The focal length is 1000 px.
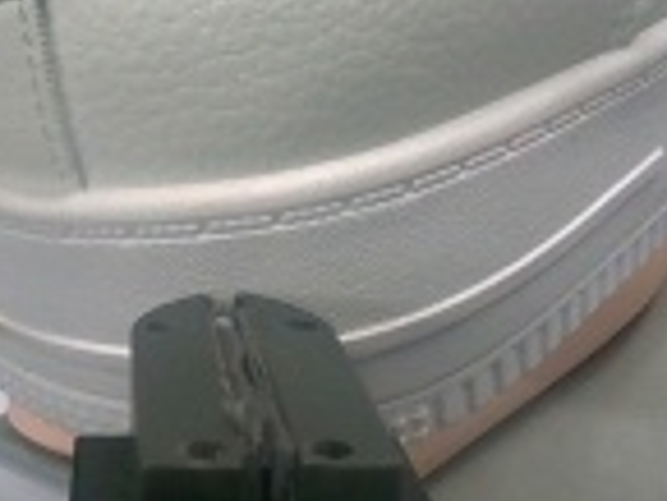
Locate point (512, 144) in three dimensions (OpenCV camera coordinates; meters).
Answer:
(0.020, -0.012, 0.125)

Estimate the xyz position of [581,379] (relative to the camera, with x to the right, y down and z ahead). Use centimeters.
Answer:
(9.5, 5.2, 41.9)

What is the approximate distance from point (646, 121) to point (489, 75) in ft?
0.112

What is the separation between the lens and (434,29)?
0.113 m

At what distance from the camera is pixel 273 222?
0.118 metres

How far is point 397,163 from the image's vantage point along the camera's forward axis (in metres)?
0.118

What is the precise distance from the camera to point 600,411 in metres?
0.402

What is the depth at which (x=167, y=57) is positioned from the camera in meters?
0.111

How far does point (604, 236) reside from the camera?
148mm

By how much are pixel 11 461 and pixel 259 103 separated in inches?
14.16

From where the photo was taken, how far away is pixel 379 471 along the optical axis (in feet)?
0.260

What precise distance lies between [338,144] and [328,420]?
1.61 inches

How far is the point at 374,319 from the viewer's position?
125 mm

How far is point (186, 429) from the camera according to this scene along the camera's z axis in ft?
0.271

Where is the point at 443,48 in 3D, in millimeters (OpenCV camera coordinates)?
(11, -22, 115)

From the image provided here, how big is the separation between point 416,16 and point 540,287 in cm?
4.5
